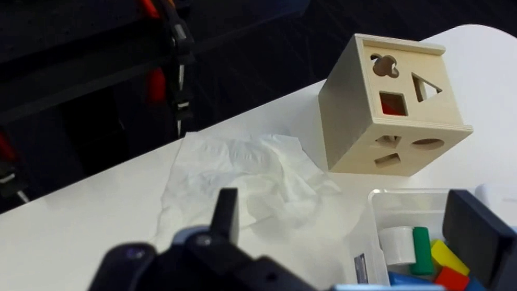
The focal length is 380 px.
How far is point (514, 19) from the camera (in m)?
2.340
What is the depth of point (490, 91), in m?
0.746
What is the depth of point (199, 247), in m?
0.111
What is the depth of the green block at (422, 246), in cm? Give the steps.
True size ≈ 6.4 cm
Edge pixels: (422, 227), (422, 275)
Size in the image = 275 − 227 = 48 px
Distance from the camera = focal length × true size / size in the image = 380 × 6.4 / 48 = 50.7 cm
